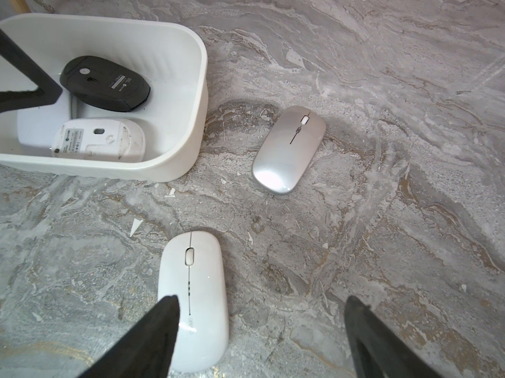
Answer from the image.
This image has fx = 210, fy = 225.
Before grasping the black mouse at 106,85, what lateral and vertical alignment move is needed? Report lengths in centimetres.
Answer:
left: 18.6 centimetres / up: 7.6 centimetres
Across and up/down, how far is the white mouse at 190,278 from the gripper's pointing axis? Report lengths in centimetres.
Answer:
left: 6.5 centimetres / down: 6.7 centimetres
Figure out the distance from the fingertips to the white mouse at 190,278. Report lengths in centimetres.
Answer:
11.8 centimetres
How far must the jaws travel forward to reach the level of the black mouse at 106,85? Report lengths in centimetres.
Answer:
21.0 centimetres
